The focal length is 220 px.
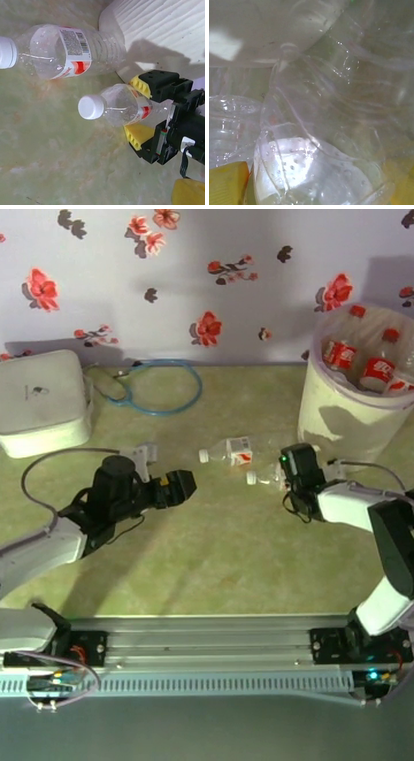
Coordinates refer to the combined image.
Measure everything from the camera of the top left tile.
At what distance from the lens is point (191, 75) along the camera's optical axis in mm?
404

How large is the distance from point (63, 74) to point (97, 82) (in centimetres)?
12.0

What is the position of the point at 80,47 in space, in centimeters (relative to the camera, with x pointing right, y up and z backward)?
(-2.8, 6.9, -27.2)

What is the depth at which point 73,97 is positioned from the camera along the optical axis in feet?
1.050

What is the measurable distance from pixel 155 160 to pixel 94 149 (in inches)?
3.69

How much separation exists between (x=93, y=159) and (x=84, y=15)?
28.1cm

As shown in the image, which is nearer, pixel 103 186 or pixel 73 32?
pixel 73 32

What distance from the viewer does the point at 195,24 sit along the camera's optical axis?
334 mm

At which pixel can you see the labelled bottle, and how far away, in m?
(56, 52), 0.241 m

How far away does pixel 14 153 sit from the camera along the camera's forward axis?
0.720 ft

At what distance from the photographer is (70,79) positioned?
0.331 m

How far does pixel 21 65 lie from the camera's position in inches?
8.98

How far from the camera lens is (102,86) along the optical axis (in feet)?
1.277

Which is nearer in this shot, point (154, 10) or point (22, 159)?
point (22, 159)

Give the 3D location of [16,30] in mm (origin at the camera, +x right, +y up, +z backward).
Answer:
(-114, 96, -282)

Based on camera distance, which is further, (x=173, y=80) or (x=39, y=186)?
(x=173, y=80)

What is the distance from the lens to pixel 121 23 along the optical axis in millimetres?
400

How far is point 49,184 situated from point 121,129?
0.591 feet
